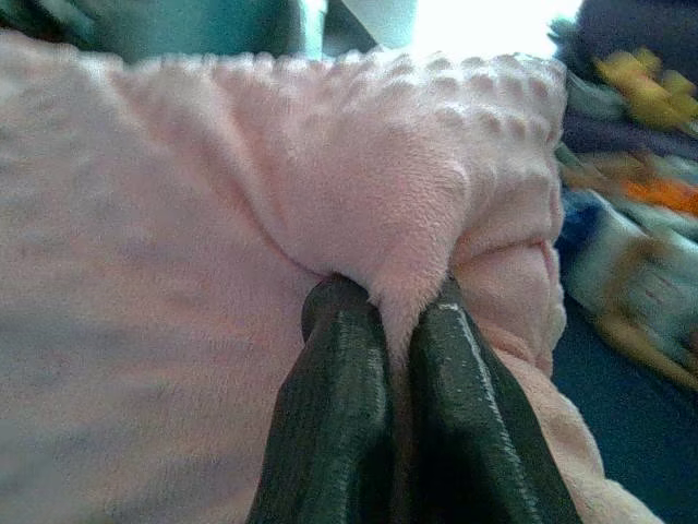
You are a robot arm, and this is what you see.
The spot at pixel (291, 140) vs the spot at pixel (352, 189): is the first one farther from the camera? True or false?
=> true
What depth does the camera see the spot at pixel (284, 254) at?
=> roughly 10.4 centimeters
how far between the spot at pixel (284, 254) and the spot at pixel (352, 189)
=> roughly 2.5 centimeters
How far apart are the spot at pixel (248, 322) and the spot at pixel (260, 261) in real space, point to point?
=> roughly 1.5 centimeters
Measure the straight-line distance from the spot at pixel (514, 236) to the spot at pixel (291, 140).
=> roughly 6.3 centimeters
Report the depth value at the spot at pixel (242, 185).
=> roughly 11.3 centimeters
